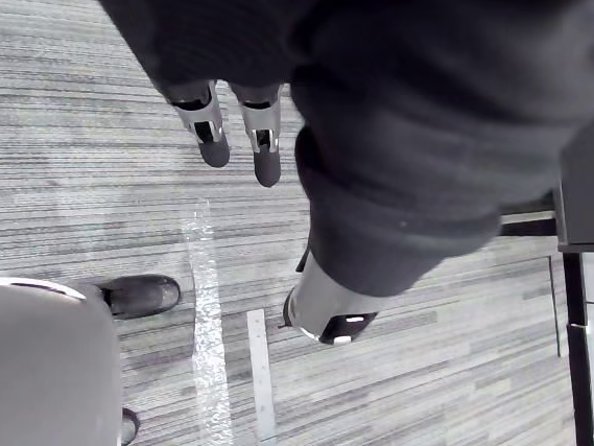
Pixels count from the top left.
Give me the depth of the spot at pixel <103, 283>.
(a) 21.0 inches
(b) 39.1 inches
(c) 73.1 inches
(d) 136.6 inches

a

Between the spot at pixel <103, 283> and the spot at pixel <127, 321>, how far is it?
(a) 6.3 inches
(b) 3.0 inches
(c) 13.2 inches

b

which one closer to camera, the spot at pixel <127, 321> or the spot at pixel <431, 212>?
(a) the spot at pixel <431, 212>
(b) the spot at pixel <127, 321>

a

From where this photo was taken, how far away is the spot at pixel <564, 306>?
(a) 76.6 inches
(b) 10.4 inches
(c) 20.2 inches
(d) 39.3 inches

d

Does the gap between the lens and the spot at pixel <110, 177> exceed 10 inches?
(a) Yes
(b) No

a

